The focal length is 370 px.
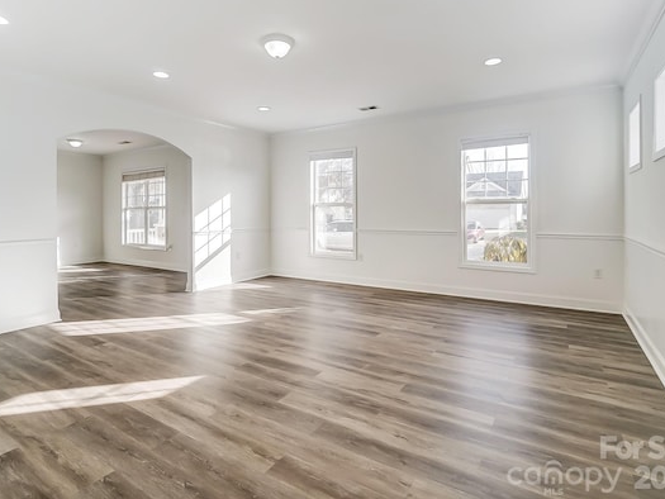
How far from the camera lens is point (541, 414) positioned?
2161mm

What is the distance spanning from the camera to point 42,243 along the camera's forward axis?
12.9 feet

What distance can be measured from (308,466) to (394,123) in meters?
5.00

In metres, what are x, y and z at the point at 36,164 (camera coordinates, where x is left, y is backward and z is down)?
(3.11, -3.82, -0.90)

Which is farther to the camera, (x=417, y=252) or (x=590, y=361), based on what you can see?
(x=417, y=252)

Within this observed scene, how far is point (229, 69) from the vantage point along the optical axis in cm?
372

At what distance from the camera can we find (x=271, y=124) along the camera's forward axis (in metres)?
6.16

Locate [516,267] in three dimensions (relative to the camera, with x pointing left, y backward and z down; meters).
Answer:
(-2.40, -4.93, 0.24)

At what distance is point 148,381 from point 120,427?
57 cm

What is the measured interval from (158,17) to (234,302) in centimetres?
329

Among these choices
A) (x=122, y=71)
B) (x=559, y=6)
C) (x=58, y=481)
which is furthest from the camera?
(x=122, y=71)

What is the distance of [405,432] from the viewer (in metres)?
1.98

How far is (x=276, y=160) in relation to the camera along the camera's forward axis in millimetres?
6912

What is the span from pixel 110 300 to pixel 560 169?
6.03 metres

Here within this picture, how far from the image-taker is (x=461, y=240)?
5258 millimetres

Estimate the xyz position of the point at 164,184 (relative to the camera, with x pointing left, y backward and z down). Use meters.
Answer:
(3.68, -8.03, -1.43)

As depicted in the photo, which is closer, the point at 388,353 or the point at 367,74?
the point at 388,353

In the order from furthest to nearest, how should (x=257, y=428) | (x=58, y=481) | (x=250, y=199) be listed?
1. (x=250, y=199)
2. (x=257, y=428)
3. (x=58, y=481)

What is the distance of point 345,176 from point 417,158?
4.30 feet

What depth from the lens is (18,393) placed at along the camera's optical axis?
7.89ft

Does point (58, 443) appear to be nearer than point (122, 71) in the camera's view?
Yes

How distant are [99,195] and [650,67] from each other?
33.3 feet

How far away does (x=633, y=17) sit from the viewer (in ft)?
9.32
